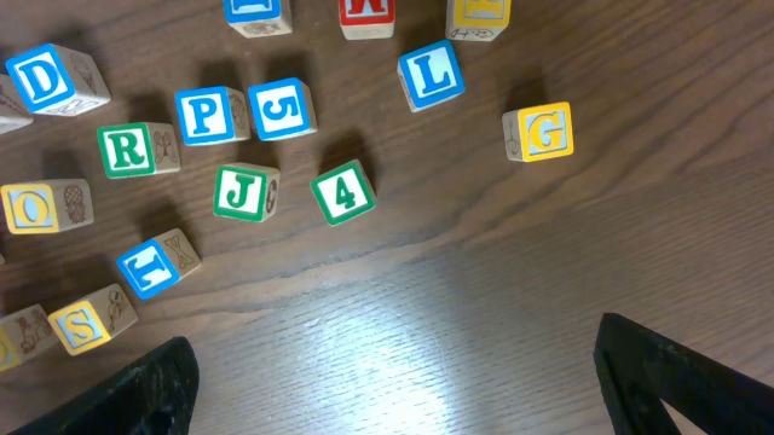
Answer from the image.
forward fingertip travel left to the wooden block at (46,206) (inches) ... 5
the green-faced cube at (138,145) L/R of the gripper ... left
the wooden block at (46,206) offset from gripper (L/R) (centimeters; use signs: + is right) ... -20
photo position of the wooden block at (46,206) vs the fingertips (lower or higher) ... higher
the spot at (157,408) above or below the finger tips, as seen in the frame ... below
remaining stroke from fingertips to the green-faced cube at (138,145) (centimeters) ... 15
